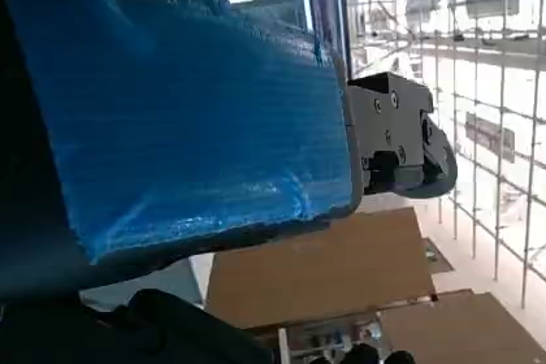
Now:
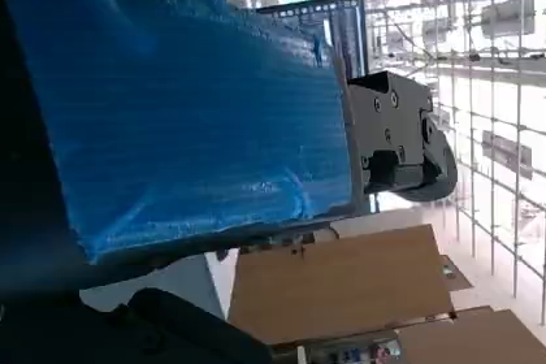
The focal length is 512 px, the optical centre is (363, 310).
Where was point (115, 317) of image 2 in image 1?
on the gripper
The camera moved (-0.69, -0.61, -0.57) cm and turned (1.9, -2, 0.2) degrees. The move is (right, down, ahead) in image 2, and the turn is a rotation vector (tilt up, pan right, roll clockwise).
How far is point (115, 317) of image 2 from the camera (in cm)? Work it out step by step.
Match in image 1: it moves with the camera, so can't triangulate
Depth by eye: about 7.8 cm
